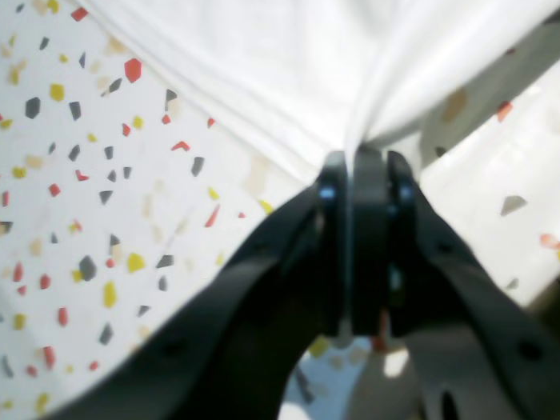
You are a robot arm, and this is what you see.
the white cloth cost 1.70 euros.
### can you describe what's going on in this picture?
a dark gripper, quite blurry up close, seems to be holding part of a white cloth. the rest of the cloth lies on a pale surface scattered with red, yellow, grey and tan speckles.

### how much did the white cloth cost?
the white cloth cost 1.70 euros.

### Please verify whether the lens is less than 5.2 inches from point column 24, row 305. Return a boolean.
false

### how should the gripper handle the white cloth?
pinch it firmly at the fold and lift it slowly so it doesn't slip or snag.

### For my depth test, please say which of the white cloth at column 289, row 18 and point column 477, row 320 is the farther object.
the white cloth at column 289, row 18

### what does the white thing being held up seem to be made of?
soft fabric

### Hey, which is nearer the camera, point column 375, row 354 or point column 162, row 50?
point column 375, row 354

